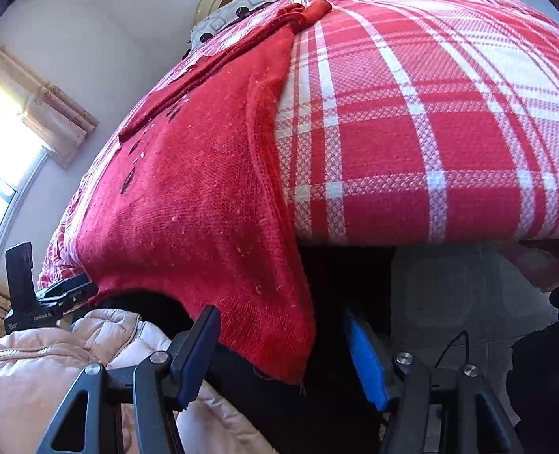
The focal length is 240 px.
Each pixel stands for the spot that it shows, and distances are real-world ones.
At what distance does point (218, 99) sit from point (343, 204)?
14.8 cm

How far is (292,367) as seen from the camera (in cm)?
10.5

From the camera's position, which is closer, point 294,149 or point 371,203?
point 371,203

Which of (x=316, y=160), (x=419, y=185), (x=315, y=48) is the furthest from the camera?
(x=315, y=48)

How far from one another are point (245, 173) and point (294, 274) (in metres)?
0.05

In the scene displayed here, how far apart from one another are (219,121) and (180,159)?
0.04m

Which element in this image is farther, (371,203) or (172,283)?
(172,283)

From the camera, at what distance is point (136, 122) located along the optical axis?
349mm

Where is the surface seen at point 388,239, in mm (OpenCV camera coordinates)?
(45, 4, 94)

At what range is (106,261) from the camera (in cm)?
19.9

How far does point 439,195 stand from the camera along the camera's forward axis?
76 mm

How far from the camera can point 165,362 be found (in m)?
0.07

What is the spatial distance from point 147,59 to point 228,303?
254.7 cm

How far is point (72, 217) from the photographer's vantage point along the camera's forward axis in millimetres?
404

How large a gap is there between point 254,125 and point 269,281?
77 mm

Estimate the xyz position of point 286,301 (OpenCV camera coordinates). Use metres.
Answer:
(0.003, 0.034, 0.108)

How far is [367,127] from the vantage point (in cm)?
9.5

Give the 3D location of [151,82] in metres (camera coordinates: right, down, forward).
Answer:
(-1.153, -1.349, 1.711)

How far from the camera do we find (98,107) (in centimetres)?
129.0

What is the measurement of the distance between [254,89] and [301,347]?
0.496ft

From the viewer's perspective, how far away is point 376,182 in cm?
8.8

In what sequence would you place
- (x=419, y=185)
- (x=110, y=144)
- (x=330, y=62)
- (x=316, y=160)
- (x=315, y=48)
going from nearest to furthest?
(x=419, y=185)
(x=316, y=160)
(x=330, y=62)
(x=315, y=48)
(x=110, y=144)
